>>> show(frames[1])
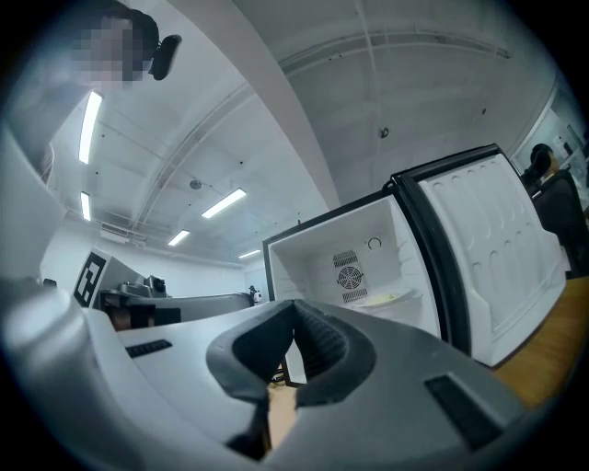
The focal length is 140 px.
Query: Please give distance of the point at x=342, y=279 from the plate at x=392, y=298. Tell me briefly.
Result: Roughly 22.2 centimeters in a straight line.
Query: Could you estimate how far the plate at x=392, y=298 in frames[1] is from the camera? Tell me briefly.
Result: That's 26.2 centimeters.
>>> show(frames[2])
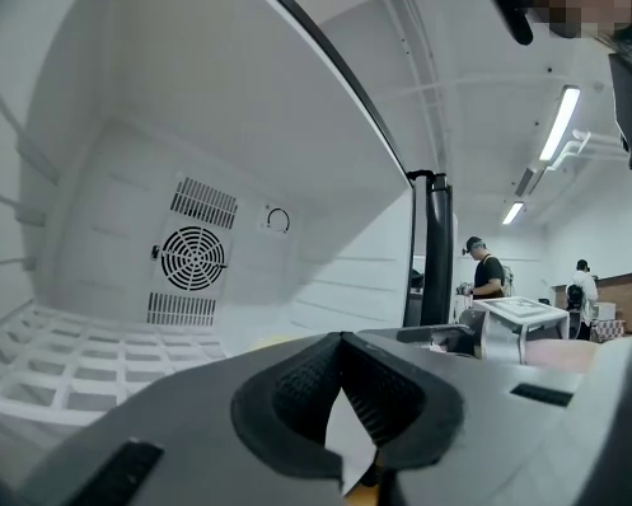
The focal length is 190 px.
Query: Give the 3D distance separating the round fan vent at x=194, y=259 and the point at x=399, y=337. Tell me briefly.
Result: The distance is about 24.8 centimeters.
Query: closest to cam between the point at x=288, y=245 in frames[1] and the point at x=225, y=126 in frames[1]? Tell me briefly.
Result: The point at x=288, y=245 in frames[1] is nearer.
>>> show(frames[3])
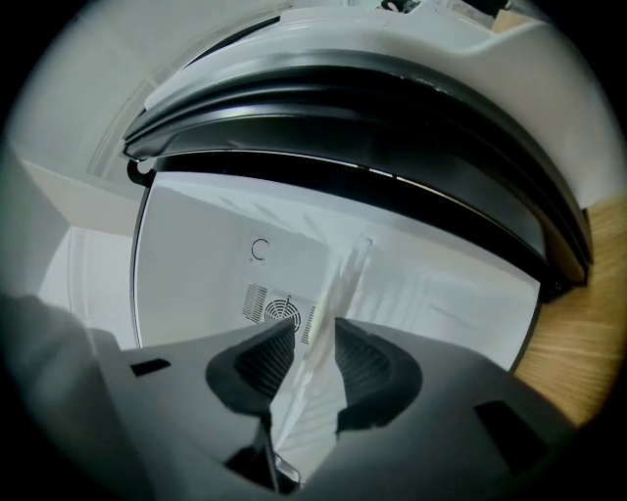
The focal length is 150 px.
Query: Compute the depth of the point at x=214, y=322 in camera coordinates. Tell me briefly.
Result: Approximately 26.5 centimeters.
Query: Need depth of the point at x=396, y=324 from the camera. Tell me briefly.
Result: Its depth is about 24.5 centimeters.
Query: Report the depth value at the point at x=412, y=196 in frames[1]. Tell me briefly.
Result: 21.7 centimeters from the camera.
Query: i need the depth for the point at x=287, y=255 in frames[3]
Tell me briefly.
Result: Somewhere near 29.1 centimeters.
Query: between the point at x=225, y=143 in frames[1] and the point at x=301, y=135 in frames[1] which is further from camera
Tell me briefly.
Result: The point at x=225, y=143 in frames[1], it's more distant.
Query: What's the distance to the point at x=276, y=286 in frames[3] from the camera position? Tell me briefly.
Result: I'd estimate 29.3 centimeters.
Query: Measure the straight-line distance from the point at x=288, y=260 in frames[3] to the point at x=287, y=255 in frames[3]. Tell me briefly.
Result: It comes to 1.0 centimeters.
